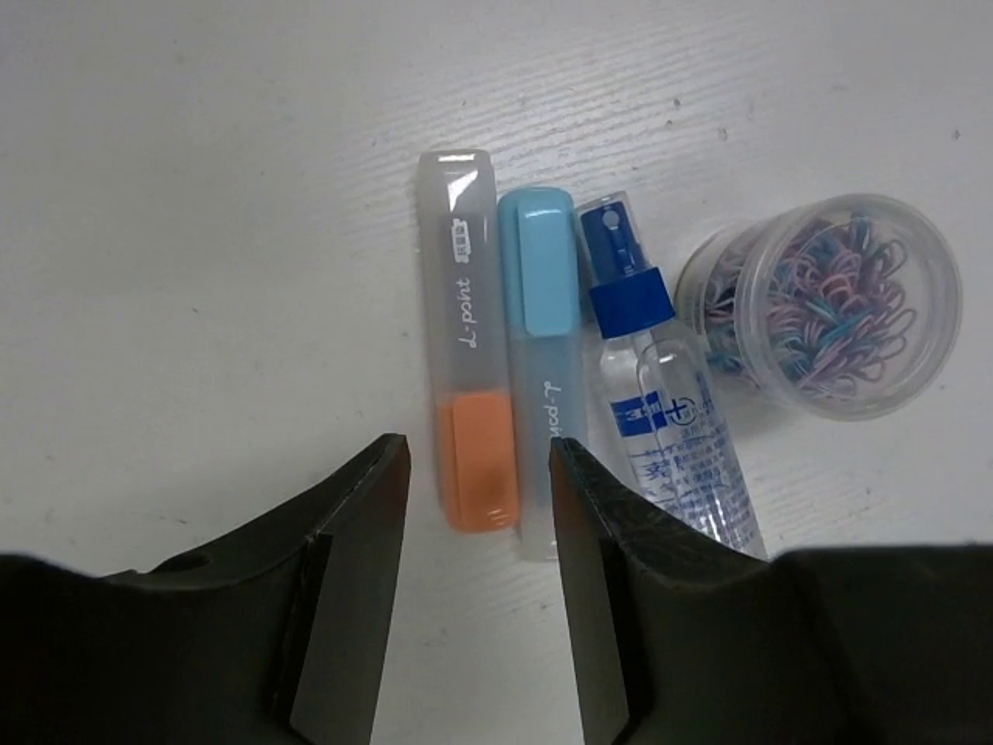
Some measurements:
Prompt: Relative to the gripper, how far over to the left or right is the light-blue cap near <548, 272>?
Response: Right by 0.8 in

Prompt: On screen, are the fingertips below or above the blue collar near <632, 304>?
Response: Below

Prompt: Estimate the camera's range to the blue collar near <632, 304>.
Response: ~7.0 in

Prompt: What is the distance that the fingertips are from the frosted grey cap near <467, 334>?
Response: ~1.8 in

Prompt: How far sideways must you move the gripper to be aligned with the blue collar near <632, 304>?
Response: Right by 1.7 in

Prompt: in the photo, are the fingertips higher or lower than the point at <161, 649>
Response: Higher

